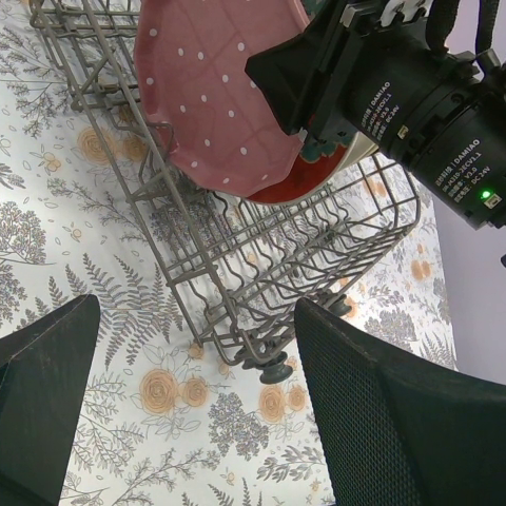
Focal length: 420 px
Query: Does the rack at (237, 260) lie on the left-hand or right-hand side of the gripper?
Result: The rack at (237, 260)? right.
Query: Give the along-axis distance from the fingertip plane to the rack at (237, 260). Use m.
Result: 0.216 m ahead.
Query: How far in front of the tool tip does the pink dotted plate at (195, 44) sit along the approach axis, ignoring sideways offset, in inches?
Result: 11.2 in more.
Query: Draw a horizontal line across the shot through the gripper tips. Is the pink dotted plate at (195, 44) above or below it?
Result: In the shot, the pink dotted plate at (195, 44) is above the gripper tips.
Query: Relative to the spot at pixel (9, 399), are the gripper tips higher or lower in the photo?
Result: In the photo, the gripper tips appear higher than the spot at pixel (9, 399).
